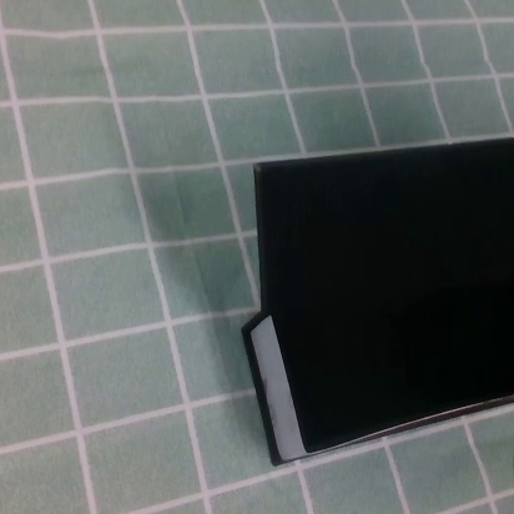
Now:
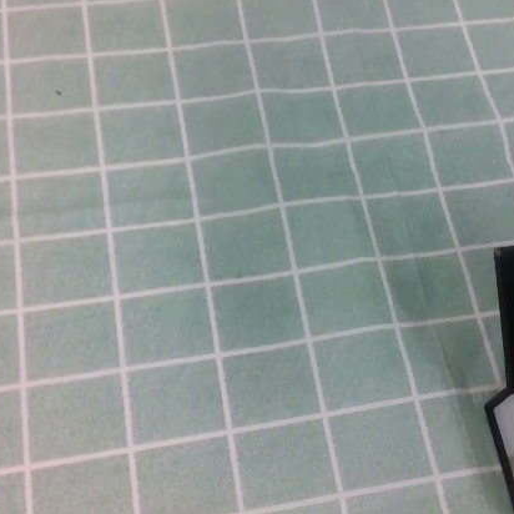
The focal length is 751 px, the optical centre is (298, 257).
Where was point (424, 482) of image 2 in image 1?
[173, 411]
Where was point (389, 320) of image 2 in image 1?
[142, 239]
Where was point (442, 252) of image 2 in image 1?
[204, 166]
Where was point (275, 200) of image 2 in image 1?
[6, 97]
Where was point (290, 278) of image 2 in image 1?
[24, 190]
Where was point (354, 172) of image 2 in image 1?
[107, 71]
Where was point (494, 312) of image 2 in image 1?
[254, 231]
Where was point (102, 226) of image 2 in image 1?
out of view
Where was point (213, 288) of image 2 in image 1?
out of view
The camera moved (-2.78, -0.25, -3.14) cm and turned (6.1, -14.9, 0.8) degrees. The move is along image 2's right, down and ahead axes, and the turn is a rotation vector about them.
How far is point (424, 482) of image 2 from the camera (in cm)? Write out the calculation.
Same point in image 1: (173, 411)
Lens distortion: small
With the camera's turn undone = (173, 411) rotated by (-6.1, 14.9, -0.8) degrees = (372, 496)
Shift in x = 372 - 424 = -52 px
Pixels from centre = 372 - 298 = 74 px
Depth = (focal length * move right - pixels from centre * move ahead) / shift = (751 * (-2.78) - 74 * (-3.14)) / (-52) = (-2087.78 - (-232.36)) / (-52) = -1855.42 / (-52) = 35.7 cm
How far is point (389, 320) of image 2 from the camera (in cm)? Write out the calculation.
Same point in image 1: (142, 239)
Lens distortion: small
With the camera's turn undone = (142, 239) rotated by (-6.1, 14.9, -0.8) degrees = (340, 320)
Shift in x = 340 - 389 = -49 px
Pixels from centre = 340 - 298 = 42 px
Depth = (focal length * move right - pixels from centre * move ahead) / shift = (751 * (-2.78) - 42 * (-3.14)) / (-49) = (-2087.78 - (-131.88)) / (-49) = -1955.9 / (-49) = 39.9 cm
